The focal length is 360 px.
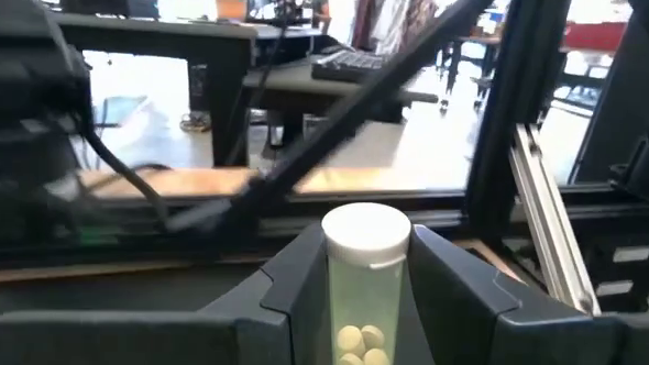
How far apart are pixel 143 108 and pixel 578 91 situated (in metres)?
4.242

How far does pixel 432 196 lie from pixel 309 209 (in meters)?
0.120

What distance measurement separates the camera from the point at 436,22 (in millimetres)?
238

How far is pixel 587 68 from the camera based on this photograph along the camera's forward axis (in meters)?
3.101

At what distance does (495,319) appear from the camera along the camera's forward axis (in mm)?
57

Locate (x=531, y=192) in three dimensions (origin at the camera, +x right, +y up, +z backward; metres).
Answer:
(0.155, -0.008, -0.261)

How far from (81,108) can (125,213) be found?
8.1 centimetres

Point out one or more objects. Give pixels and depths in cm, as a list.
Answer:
- upright yellow bottle (364, 290): 10.0 cm

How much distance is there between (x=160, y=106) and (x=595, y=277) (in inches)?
158.81

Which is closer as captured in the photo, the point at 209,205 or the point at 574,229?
the point at 209,205

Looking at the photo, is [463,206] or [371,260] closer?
[371,260]

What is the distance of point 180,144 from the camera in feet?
9.512

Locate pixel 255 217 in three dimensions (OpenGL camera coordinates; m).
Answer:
(-0.049, -0.025, -0.259)

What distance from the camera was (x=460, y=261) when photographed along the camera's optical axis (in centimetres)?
7.8

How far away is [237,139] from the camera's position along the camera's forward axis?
2.322ft

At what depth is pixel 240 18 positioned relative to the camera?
33.78 inches

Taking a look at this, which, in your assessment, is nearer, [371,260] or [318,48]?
[371,260]

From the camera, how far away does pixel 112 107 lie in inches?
136.02
